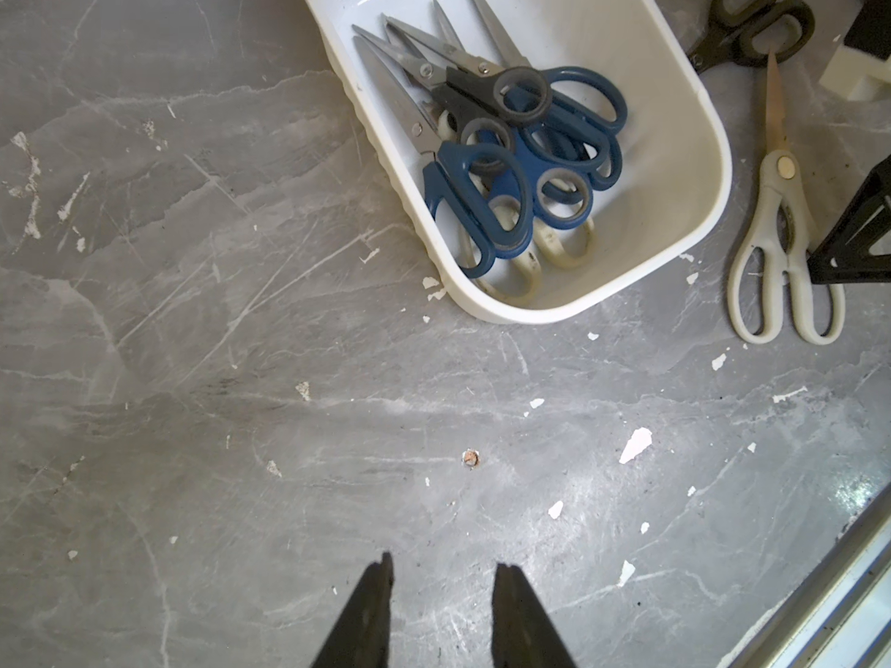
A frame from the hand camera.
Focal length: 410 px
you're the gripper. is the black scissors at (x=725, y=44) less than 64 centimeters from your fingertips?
yes
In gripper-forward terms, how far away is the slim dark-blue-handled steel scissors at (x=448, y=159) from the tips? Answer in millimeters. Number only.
188
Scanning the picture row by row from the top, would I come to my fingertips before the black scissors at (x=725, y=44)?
no
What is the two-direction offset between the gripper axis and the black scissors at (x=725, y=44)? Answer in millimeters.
right by 205; up by 142
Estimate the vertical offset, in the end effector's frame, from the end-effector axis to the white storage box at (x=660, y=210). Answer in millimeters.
up by 52
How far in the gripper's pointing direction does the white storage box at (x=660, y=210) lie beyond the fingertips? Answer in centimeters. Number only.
18.4
